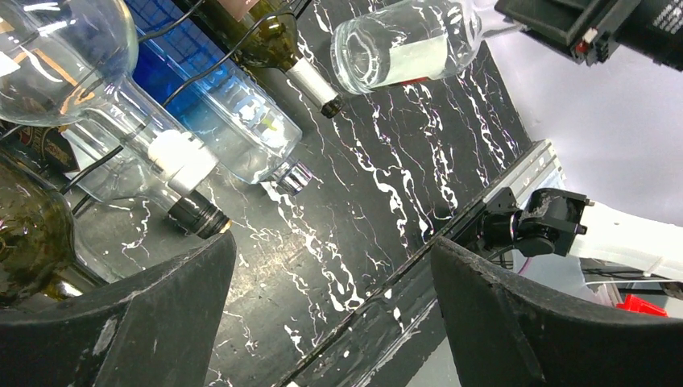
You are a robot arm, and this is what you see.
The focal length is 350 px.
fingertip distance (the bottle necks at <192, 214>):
7 inches
